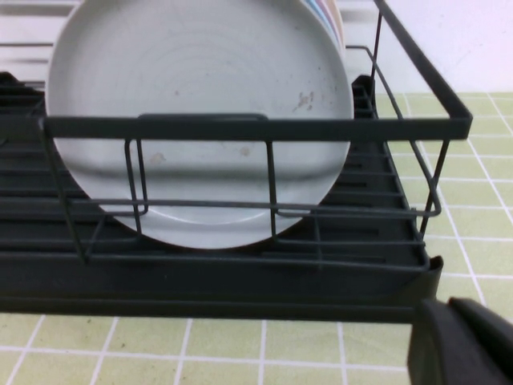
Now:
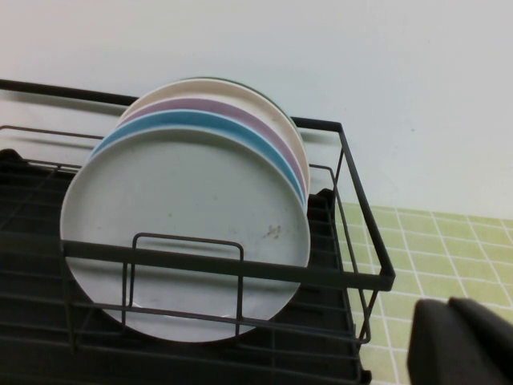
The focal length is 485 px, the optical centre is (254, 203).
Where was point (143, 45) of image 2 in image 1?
out of view
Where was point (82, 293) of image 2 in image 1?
[91, 205]
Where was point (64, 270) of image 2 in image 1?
[50, 157]
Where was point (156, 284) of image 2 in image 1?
[174, 184]
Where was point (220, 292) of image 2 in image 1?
[250, 187]
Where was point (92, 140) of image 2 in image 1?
hidden
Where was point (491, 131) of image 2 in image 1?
out of view
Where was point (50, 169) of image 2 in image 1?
hidden
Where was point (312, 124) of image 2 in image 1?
out of view
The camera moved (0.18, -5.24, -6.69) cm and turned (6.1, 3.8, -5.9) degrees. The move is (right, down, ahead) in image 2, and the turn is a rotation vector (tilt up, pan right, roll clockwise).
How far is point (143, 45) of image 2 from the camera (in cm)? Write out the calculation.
In image 1: out of view, so can't triangulate
Depth ~ 54.5 cm
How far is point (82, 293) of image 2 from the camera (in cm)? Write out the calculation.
In image 1: (91, 205)
Lens distortion: small
Without the rotation = (91, 205) rotated by (-6.1, -3.8, 5.9) degrees = (52, 238)
Shift in y = 238 - 293 = -55 px
Pixels from centre = 238 - 203 = 35 px
Depth = (focal length * move down - pixels from centre * move ahead) / shift = (485 * (-5.24) - 35 * (-6.69)) / (-55) = (-2541.4 - (-234.15)) / (-55) = -2307.25 / (-55) = 42.0 cm
